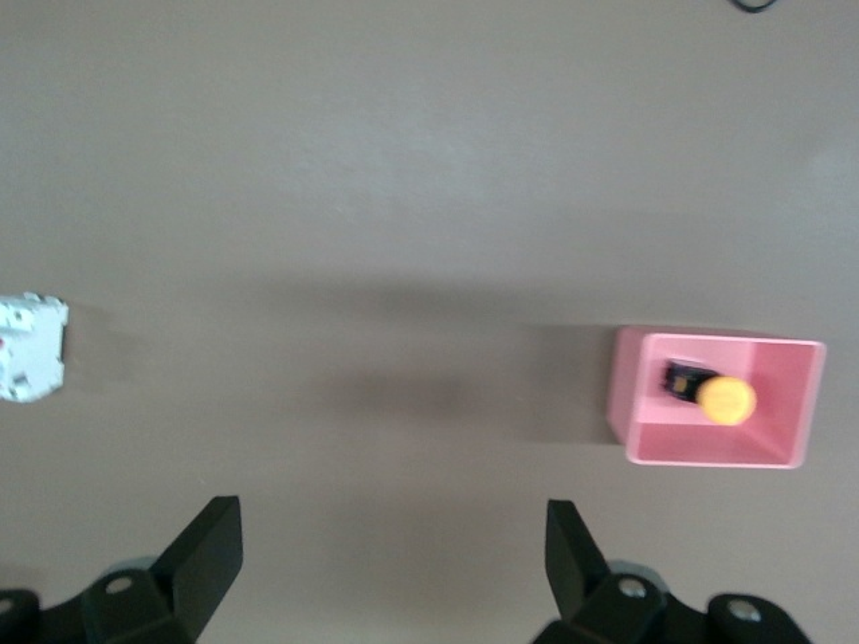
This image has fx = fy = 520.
In normalised coordinates running from -1 at the left edge to +1 at the right edge, is the yellow button at (726,399)'s horizontal coordinate positive or negative? Answer: positive
Is the yellow button at (726,399) closest to the right or left edge of the photo? Answer: right
If this photo were rotated 90 degrees counterclockwise, would the pink bin at (663,430) end up nearer the bottom or top? Answer: top
Where should a robot be, right or left of the pink bin at (663,430), to push it away from the side edge of the picture it's nearest? Answer: right
